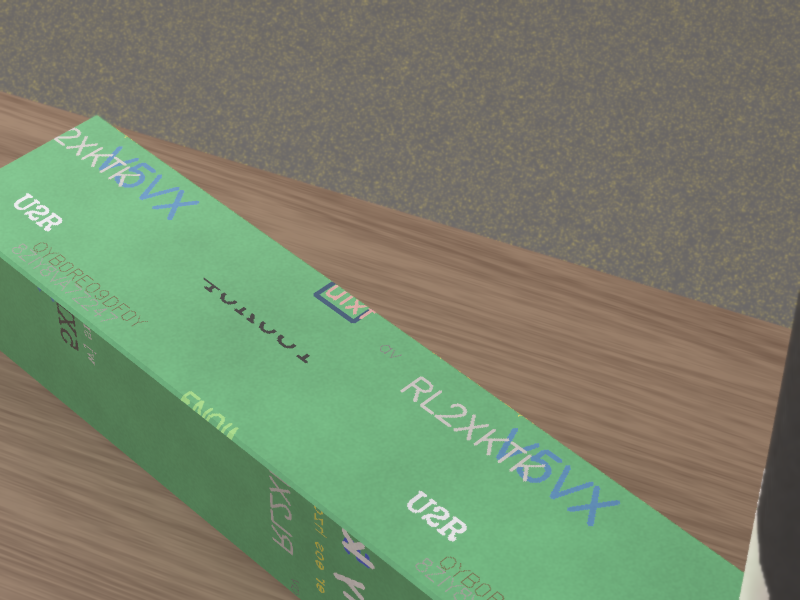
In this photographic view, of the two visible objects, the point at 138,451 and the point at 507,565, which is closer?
the point at 507,565

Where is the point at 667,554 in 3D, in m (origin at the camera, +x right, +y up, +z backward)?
(0.053, -0.050, -0.415)

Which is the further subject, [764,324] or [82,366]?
[764,324]

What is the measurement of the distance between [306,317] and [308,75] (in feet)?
4.85

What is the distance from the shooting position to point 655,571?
41.2 cm

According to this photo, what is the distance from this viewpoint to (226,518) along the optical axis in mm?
458

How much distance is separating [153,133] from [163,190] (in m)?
1.38

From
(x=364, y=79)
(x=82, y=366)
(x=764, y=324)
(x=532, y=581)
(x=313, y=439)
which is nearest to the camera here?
(x=532, y=581)

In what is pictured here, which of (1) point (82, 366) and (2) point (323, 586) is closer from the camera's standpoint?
(2) point (323, 586)

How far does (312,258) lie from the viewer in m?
0.53

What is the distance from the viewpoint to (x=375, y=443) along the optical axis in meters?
0.44

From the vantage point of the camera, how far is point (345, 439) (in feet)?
1.43

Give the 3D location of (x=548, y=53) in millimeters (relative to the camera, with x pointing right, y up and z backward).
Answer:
(137, 228, -1952)

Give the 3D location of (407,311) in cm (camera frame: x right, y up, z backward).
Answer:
(0.2, -0.3, -51.7)

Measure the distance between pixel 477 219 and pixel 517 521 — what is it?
1366 millimetres

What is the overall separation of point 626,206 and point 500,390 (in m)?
1.31

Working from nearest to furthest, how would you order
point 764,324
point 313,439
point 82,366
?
point 313,439, point 82,366, point 764,324

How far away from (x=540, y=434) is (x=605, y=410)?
5.8 centimetres

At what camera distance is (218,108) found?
188.7 centimetres

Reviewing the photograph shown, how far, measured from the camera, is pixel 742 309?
1.70 m

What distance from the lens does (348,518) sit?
0.42 meters

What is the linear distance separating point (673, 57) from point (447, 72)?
0.692 ft

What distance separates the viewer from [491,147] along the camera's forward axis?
1.85m
